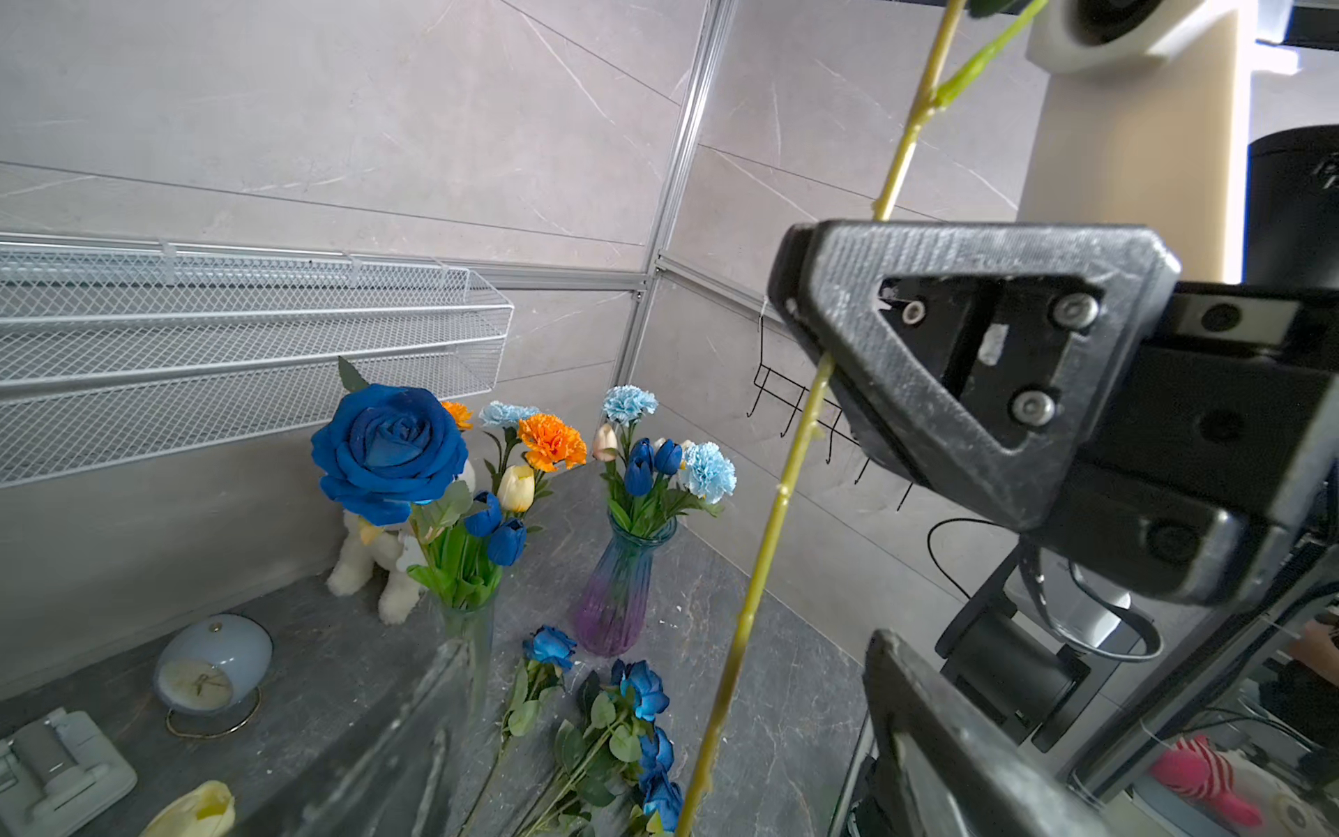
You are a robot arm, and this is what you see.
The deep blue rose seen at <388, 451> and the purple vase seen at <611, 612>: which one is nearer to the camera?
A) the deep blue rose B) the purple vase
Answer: A)
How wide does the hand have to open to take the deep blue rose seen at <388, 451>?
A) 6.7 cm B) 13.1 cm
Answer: A)
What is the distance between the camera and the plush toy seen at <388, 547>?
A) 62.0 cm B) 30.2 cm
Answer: A)
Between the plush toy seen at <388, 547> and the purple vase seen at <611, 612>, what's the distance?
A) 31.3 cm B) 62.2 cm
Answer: A)
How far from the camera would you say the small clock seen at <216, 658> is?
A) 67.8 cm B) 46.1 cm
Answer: B)
